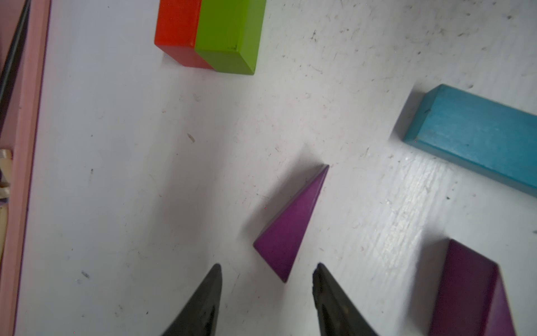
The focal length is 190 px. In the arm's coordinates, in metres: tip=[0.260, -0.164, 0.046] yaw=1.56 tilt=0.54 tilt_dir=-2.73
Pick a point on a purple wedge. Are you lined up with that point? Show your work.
Purple wedge: pixel (290, 223)
Where the gripper would land: (271, 263)
Gap right in the image ≈ 0.011 m
Gap up in the image ≈ 0.021 m
Image right, in the arm's axes = (cos(yaw), sin(yaw)) = (cos(1.56), sin(1.56)) = (0.011, 1.000)
Image up, in the arm's axes = (-sin(yaw), cos(yaw)) = (-1.000, 0.011)
Move = gap right × image right + gap up × image up = 0.011 × (0.011, 1.000) + 0.021 × (-1.000, 0.011) = (-0.021, 0.011) m
New position = tip + move = (0.260, -0.164) + (-0.021, 0.011) = (0.239, -0.153) m
Length of the move = √((-0.021)² + 0.011²) = 0.024 m
Lined up (within 0.02 m)? 0.024 ≥ 0.02, so no
